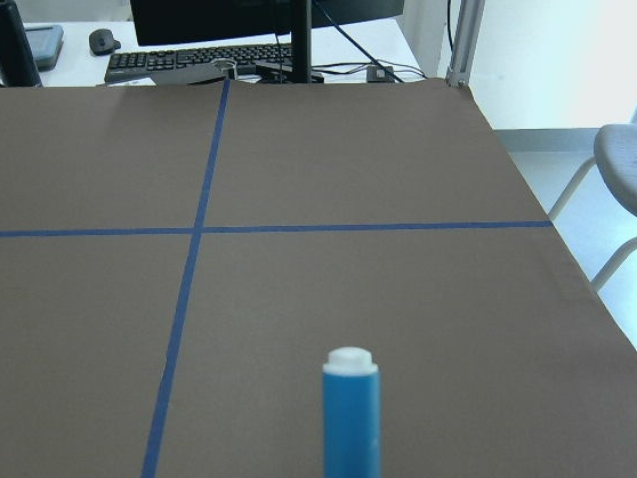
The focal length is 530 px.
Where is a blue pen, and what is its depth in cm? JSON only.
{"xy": [352, 404], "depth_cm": 16.7}
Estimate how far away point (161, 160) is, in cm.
70.7
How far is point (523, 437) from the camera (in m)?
0.403
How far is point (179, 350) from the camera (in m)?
0.464
